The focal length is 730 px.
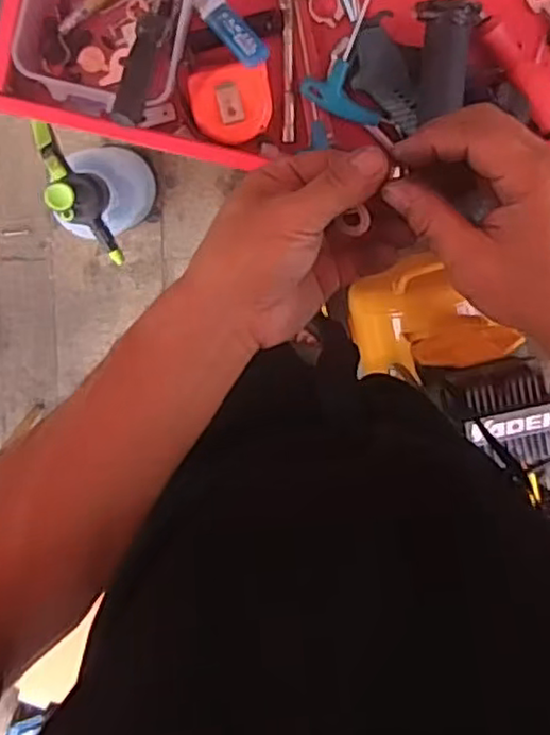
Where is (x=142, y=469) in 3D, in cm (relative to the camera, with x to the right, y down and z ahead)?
(-6.4, 4.6, 36.7)

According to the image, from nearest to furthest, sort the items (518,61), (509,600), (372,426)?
(509,600) → (372,426) → (518,61)

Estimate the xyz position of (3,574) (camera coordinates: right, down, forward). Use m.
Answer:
(-0.118, 0.086, 0.336)

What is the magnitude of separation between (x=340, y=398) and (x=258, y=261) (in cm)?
17.7

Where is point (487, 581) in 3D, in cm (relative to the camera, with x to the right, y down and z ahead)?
(12.0, 11.5, 43.9)

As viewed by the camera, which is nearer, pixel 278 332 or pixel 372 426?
pixel 278 332

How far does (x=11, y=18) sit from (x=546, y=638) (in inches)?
21.41

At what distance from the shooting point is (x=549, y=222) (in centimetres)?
32.1

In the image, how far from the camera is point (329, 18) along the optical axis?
56.7 centimetres

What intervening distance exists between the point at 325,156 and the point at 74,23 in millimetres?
312

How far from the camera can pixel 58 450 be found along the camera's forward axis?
343 mm

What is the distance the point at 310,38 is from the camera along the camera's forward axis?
1.856ft

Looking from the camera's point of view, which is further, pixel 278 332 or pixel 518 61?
pixel 518 61

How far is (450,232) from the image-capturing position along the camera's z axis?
33.8cm

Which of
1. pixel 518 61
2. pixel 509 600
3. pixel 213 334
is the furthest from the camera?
pixel 518 61

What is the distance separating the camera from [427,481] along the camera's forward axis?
18.10 inches

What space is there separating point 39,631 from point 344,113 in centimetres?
41.9

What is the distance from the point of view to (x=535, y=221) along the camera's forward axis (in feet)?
1.056

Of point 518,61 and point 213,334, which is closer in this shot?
point 213,334

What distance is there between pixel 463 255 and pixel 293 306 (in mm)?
89

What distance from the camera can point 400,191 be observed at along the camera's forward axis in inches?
13.55

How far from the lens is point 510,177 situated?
0.321 metres

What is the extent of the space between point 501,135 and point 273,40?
0.309 m
